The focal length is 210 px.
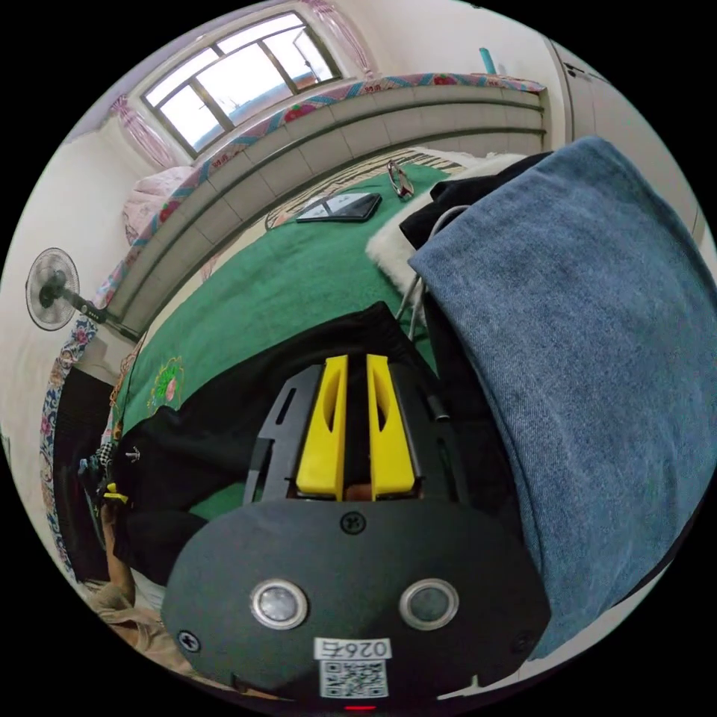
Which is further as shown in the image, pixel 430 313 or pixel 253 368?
pixel 253 368

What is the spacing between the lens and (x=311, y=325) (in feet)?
0.910

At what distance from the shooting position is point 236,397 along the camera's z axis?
0.267 meters

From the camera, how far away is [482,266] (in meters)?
0.132

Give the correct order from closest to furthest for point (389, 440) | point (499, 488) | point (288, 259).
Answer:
1. point (389, 440)
2. point (499, 488)
3. point (288, 259)

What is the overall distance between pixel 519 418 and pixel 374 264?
0.869 feet

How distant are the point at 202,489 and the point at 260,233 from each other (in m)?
0.669

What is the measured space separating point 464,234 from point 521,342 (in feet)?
0.325

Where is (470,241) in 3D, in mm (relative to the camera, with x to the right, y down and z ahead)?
(90, -98, 138)

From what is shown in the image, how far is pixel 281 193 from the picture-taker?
2.906 ft

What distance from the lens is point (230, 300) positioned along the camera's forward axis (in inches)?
15.83

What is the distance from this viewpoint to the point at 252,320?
0.335 meters

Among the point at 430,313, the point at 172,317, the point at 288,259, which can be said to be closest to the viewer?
the point at 430,313

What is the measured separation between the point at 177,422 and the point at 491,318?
502 millimetres

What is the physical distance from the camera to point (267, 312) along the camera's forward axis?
327 mm

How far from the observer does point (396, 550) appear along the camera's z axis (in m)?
0.038

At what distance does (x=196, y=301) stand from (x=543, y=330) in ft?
2.386

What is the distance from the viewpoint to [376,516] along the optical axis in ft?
0.149

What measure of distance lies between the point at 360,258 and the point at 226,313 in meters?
0.300

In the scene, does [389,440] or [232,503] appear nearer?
[389,440]

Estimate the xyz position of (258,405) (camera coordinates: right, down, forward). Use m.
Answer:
(-0.130, 0.054, 0.252)

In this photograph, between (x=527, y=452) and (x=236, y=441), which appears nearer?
(x=527, y=452)

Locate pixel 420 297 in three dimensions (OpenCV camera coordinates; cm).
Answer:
(6.0, -6.4, 19.3)
